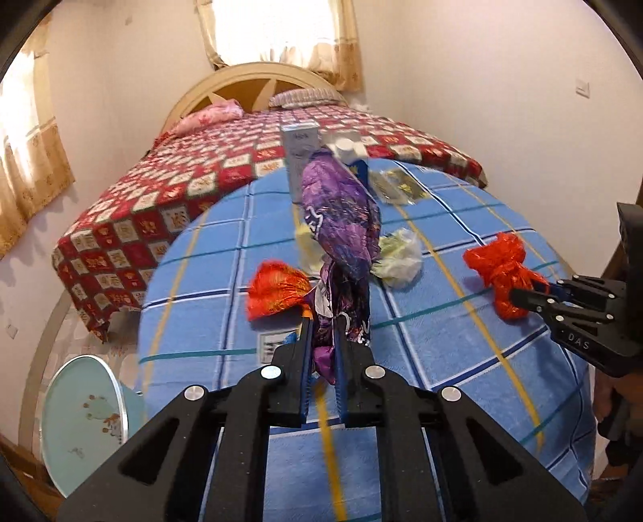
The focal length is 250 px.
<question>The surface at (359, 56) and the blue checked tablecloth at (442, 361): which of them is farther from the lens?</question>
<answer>The surface at (359, 56)</answer>
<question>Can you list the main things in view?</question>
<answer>There is a bed with pillows, curtained windows, a table with a blue checked cloth, crumpled purple, red, orange and pale green wrappers, a box, a pale blue bin and black grippers.</answer>
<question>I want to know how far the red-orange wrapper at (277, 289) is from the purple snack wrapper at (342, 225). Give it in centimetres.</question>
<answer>Approximately 11.1 centimetres</answer>
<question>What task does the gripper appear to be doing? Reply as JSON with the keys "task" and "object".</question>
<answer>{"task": "picking up crumpled wrappers from a table", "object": "purple wrapper"}</answer>
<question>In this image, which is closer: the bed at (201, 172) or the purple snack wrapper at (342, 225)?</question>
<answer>The purple snack wrapper</answer>
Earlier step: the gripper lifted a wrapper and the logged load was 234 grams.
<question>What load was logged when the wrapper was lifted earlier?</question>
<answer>The logged load was 234 grams.</answer>
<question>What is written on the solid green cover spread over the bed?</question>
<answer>The cover isn't green; it's red and cream checked.</answer>
